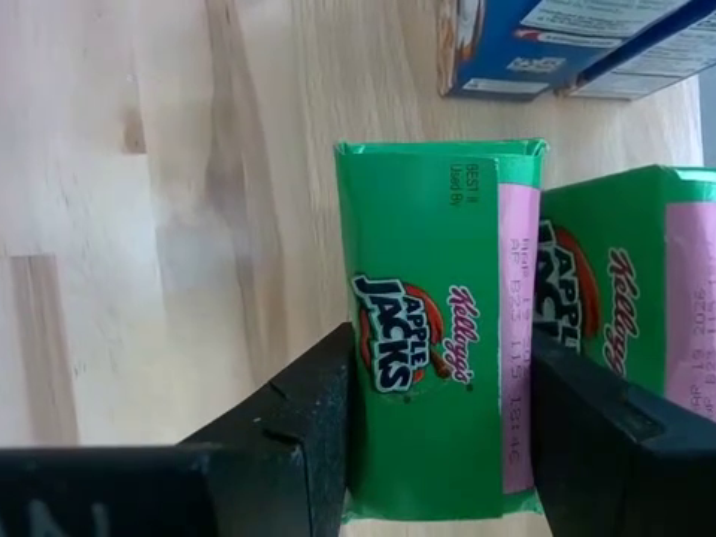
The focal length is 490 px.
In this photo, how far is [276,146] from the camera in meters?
0.249

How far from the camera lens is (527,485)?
0.088m

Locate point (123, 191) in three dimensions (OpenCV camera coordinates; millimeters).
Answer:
(-110, -36, 240)

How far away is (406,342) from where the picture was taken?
0.086m

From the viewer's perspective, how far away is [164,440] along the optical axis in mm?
246

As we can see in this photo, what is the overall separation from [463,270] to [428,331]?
0.49 inches

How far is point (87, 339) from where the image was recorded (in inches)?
9.44

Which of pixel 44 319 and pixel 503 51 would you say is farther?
pixel 44 319

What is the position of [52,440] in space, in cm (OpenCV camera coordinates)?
(-14.2, 8.1, 23.9)

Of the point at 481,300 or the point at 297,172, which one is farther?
the point at 297,172

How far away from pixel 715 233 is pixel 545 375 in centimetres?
5.2

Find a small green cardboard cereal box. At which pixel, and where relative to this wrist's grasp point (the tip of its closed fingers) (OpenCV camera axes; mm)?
(437, 322), offset (-5, -9, -22)

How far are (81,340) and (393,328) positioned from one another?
0.676 ft

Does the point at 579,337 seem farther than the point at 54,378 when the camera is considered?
No

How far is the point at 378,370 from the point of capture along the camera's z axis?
87 millimetres

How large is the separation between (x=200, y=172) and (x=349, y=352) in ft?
0.599

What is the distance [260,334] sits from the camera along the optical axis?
0.822 ft

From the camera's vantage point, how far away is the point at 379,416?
0.087 metres
